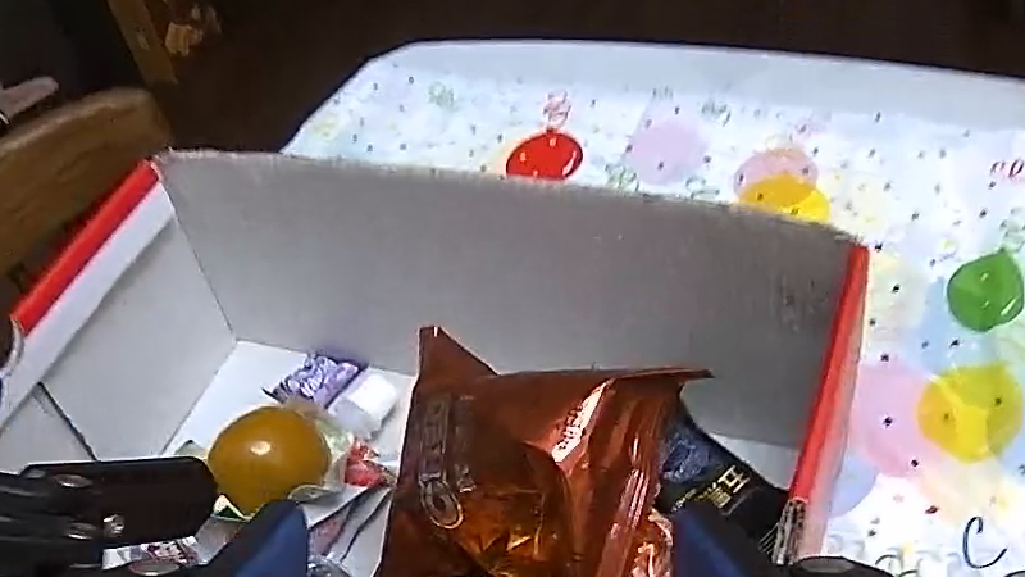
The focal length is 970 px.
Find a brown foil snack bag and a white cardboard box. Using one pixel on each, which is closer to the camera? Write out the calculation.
Brown foil snack bag: pixel (525, 485), depth ≈ 24.7 cm
White cardboard box: pixel (227, 264), depth ≈ 40.8 cm
Depths: 24.7 < 40.8
Closer: brown foil snack bag
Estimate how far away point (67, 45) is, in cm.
207.0
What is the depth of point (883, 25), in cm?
181.5
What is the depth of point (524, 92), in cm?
55.3
